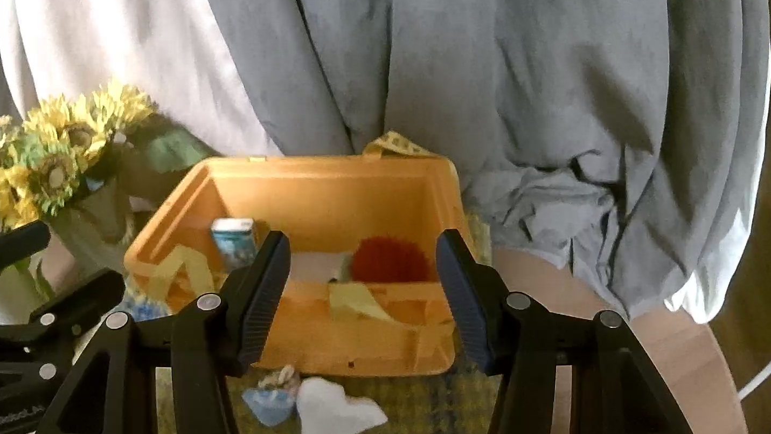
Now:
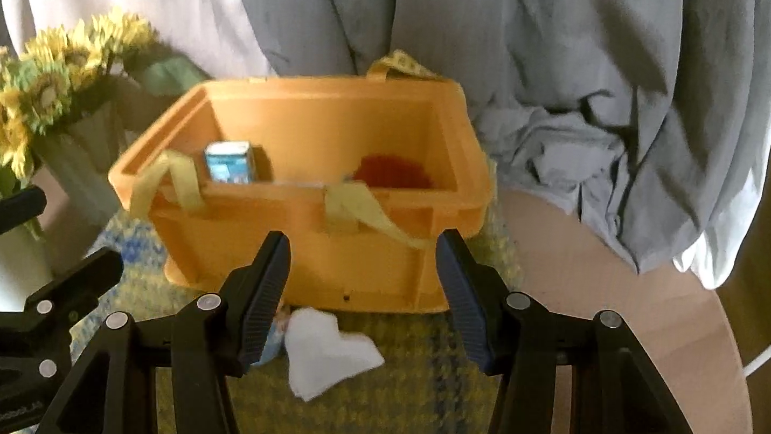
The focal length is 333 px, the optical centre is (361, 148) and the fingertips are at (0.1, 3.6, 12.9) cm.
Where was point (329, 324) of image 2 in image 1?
[336, 392]
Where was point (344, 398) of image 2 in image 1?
out of view
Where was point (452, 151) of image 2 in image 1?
[445, 224]
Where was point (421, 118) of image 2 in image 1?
[415, 194]
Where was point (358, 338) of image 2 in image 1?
[363, 402]
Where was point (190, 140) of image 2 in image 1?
[196, 216]
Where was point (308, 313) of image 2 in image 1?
[317, 382]
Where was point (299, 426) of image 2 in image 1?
out of view
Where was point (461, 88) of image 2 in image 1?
[453, 165]
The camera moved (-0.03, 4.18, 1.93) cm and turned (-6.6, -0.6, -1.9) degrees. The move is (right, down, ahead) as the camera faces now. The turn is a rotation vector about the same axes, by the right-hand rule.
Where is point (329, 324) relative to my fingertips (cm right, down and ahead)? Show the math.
In image 1: (336, 392)
Lens distortion: too large to triangulate
Depth by eye ≈ 21.0 cm
Right of the camera ≈ -2.3 cm
Down from the camera ≈ 12.4 cm
Offset = (right, down, depth) - fingertips = (-2.3, 12.4, 21.0) - (0.1, 3.6, 12.9) = (-2.4, 8.8, 8.1) cm
Between the fingers? no
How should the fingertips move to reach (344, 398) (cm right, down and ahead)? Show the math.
In image 1: out of view, so can't triangulate
Depth by eye ≈ 20.3 cm
Right of the camera ≈ -1.3 cm
Down from the camera ≈ 19.3 cm
Offset = (right, down, depth) - fingertips = (-1.3, 19.3, 20.3) - (0.1, 3.6, 12.9) = (-1.4, 15.7, 7.4) cm
Between the fingers? no
